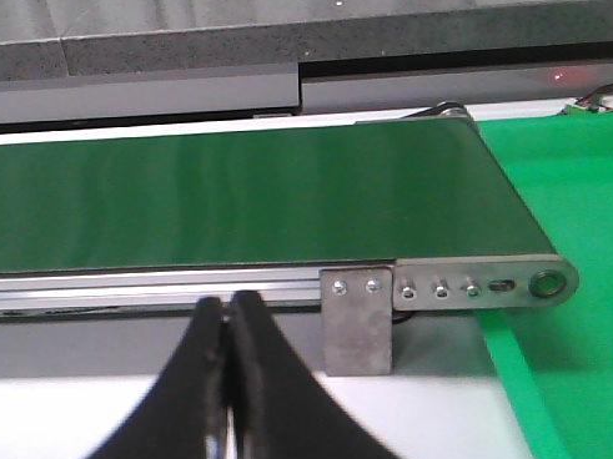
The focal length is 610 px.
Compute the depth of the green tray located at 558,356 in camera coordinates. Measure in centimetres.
The green tray located at 558,356 has a depth from the camera of 32 centimeters.
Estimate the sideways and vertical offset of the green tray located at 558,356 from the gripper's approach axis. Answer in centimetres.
To line the gripper up with the green tray located at 558,356 in its own frame, it should move 17 centimeters right and 13 centimeters down.
